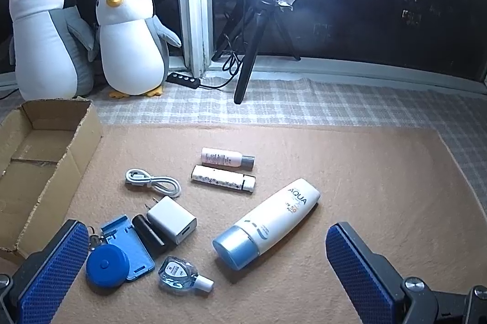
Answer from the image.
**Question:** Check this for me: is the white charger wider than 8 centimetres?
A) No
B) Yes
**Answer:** A

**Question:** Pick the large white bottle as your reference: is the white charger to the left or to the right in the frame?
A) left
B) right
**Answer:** A

